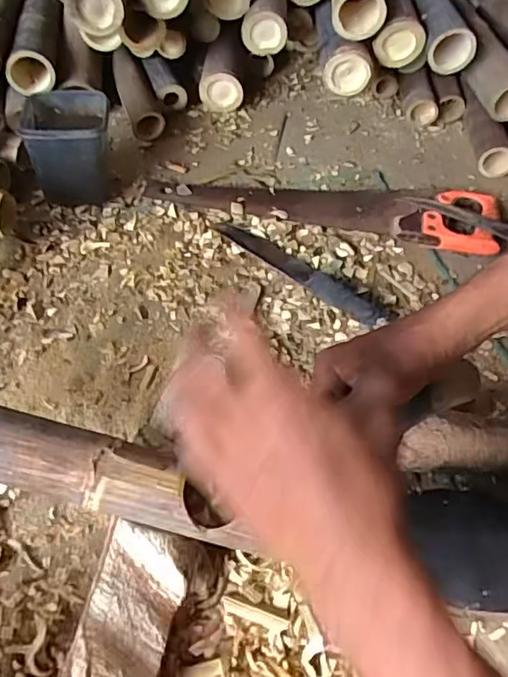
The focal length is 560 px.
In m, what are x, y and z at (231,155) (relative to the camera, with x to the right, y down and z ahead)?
(-0.036, -0.291, 0.868)

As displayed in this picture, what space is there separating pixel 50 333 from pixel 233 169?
382 millimetres

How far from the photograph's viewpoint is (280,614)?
0.509m

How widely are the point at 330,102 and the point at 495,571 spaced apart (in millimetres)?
780

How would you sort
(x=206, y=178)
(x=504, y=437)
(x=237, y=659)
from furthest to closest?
(x=206, y=178), (x=504, y=437), (x=237, y=659)

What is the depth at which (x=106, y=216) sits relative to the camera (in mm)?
755

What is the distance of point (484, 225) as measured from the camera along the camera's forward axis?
765 mm

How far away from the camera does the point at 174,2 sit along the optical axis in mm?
729

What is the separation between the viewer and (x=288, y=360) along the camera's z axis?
650mm

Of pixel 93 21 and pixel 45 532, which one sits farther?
pixel 93 21

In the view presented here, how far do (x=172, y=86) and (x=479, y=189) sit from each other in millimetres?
511

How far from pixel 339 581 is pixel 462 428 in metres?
0.335

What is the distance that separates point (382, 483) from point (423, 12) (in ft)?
2.714

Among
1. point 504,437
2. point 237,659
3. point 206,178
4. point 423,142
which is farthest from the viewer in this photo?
point 423,142

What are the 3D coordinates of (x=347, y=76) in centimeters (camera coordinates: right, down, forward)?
(14.0, -39.3, 81.3)

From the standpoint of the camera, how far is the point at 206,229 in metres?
0.755

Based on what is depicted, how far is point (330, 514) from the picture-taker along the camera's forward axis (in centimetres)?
27.8

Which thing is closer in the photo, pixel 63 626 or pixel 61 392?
pixel 63 626

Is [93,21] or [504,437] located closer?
[504,437]

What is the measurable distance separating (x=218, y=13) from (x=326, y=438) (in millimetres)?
779

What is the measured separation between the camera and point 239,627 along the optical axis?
500 millimetres

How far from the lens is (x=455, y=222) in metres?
0.788

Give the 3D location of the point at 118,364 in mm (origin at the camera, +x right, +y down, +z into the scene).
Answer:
(-153, 28, 634)
